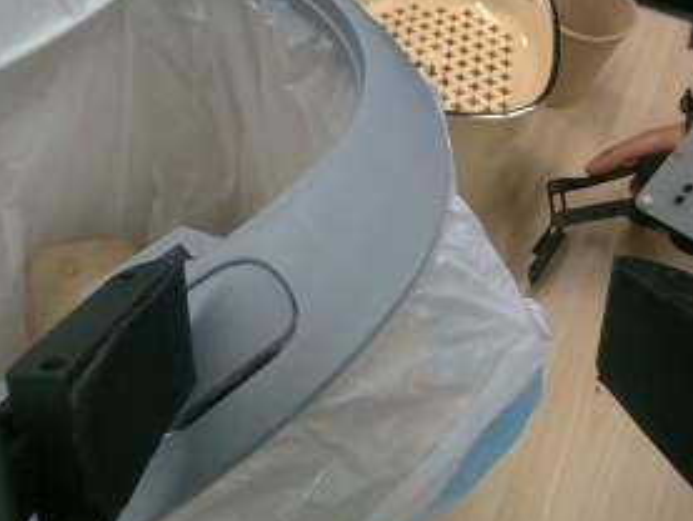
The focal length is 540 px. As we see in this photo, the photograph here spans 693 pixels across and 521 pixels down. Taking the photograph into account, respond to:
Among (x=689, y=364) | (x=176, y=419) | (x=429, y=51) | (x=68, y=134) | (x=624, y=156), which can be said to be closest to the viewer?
(x=689, y=364)

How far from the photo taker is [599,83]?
481 millimetres

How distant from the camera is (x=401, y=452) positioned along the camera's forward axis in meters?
0.127

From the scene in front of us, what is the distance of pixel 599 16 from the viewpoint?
1.430 ft

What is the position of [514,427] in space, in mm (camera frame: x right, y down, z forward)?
(52, 52, 169)

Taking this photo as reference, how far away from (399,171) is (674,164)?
8.45 inches

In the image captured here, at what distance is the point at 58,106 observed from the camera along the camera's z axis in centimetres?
24.1

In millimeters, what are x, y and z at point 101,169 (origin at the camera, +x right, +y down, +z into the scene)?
(-123, -46, 270)

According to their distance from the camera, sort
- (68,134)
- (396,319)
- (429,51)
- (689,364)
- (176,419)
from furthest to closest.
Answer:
1. (429,51)
2. (68,134)
3. (396,319)
4. (176,419)
5. (689,364)

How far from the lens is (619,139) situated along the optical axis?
1.481ft

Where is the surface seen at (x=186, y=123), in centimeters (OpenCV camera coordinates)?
(-8.1, -6.9, 27.3)

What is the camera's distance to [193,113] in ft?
0.883

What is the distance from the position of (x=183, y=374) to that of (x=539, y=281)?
338 mm

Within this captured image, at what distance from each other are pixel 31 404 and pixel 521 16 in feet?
1.228

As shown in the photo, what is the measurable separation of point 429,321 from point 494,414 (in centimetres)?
3.5

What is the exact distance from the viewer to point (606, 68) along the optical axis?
1.607 ft

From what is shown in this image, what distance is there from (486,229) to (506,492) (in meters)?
0.182

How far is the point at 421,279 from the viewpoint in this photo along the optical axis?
0.411 ft

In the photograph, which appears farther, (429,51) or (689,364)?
(429,51)

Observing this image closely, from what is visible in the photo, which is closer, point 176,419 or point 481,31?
point 176,419

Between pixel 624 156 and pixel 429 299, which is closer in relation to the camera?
pixel 429 299

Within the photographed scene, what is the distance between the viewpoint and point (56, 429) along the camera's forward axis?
6.1 centimetres

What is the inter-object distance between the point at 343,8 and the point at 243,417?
116 mm
